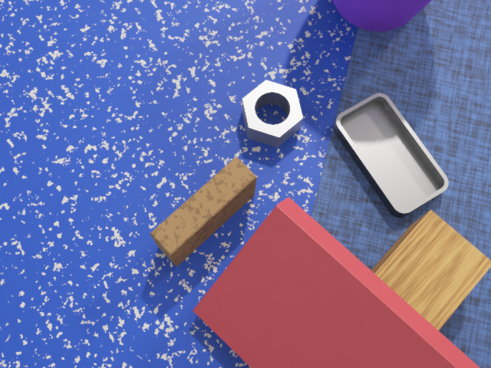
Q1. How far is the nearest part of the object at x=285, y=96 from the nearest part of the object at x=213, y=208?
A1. Approximately 0.026 metres

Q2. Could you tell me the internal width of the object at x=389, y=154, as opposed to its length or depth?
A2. Approximately 0.032 metres

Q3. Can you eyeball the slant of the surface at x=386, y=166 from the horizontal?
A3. Approximately 0°

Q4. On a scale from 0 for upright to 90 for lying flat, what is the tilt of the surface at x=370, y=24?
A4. Approximately 13°

